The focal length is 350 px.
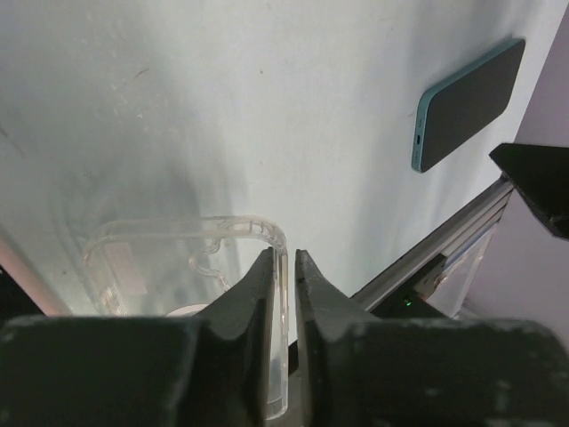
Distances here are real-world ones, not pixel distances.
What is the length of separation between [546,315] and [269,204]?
652mm

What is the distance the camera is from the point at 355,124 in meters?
0.212

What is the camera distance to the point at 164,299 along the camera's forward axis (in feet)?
0.569

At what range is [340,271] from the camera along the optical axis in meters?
0.289

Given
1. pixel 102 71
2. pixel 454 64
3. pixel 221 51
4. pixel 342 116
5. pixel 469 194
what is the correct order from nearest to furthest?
1. pixel 102 71
2. pixel 221 51
3. pixel 342 116
4. pixel 454 64
5. pixel 469 194

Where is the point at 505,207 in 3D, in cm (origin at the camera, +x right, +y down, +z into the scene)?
(36.6, -1.4, 57.9)

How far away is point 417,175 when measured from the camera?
0.991 ft

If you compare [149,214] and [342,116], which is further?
[342,116]

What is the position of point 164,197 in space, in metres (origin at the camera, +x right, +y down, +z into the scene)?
(-0.053, -0.008, 0.148)

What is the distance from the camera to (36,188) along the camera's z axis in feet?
0.375

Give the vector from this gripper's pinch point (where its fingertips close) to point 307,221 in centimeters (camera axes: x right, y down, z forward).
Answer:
(1.4, -1.5, 7.5)

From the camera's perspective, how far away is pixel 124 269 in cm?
15.1

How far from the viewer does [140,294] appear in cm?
16.3

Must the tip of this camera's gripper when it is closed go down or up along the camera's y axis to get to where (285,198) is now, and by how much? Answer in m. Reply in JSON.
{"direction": "up", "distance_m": 0.028}

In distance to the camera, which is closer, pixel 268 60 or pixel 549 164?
pixel 268 60

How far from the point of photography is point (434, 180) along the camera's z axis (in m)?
0.333

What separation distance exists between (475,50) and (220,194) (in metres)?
0.238

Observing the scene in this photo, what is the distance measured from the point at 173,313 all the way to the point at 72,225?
0.075 metres

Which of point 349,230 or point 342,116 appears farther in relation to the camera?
point 349,230

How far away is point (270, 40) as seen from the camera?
0.485ft

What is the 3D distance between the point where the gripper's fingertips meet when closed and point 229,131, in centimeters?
6.1

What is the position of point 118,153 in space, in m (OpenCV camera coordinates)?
(-0.062, -0.023, 0.127)

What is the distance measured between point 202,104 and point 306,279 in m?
0.084

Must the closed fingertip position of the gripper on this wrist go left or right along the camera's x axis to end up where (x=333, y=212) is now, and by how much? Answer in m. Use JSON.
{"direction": "right", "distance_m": 0.034}

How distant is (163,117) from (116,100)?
0.018m

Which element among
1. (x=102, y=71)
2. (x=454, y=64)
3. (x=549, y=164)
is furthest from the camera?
(x=454, y=64)

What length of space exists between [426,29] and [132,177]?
198 mm
